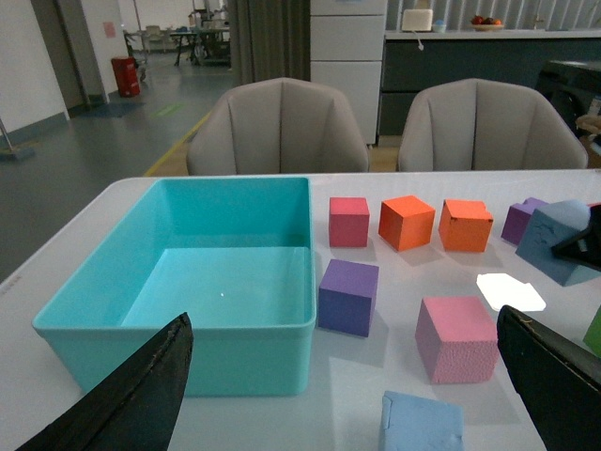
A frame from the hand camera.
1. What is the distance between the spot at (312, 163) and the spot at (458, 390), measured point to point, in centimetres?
about 77.0 cm
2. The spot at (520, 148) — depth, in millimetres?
about 1010 mm
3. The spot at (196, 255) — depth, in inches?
about 22.6 in
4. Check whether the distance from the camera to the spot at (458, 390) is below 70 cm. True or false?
true
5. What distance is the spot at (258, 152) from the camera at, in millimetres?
about 1046 mm
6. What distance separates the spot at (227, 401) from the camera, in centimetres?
about 35.8 cm
